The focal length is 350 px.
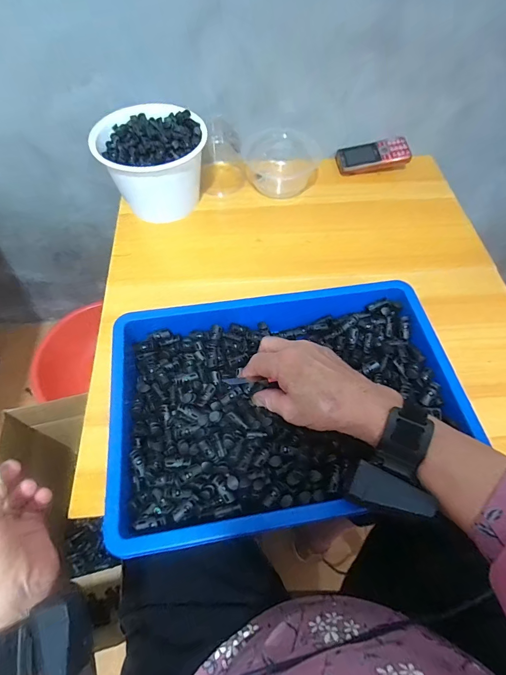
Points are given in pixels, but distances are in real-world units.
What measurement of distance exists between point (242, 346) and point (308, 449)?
0.151 meters

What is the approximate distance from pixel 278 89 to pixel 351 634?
730mm

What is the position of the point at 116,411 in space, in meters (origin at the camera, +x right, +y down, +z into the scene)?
(-0.138, 0.075, 0.347)

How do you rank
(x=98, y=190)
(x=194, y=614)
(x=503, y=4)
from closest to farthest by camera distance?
1. (x=194, y=614)
2. (x=503, y=4)
3. (x=98, y=190)

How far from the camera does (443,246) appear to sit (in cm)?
56.1

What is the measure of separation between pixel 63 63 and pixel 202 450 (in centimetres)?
59.6

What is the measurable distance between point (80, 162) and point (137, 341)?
41.6cm

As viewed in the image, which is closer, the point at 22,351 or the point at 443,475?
the point at 443,475

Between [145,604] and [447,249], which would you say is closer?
[145,604]

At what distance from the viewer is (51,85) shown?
53.2 centimetres

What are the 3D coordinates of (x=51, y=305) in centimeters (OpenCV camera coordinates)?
(-59.3, -9.3, 101.5)

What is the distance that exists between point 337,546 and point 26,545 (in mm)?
689

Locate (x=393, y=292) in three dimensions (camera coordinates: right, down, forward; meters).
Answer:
(0.179, -0.057, 0.439)

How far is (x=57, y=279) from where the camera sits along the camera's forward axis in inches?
36.91

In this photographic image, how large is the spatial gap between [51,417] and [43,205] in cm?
43.2

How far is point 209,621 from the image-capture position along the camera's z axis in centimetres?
36.9

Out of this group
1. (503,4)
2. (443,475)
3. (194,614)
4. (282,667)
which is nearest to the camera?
(443,475)

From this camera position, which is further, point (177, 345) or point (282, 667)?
point (177, 345)

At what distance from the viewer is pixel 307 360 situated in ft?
1.056

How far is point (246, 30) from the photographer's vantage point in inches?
19.98

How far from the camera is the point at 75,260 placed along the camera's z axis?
89.8 centimetres

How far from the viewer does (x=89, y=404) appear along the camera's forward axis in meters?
0.417

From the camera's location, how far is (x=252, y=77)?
1.811ft
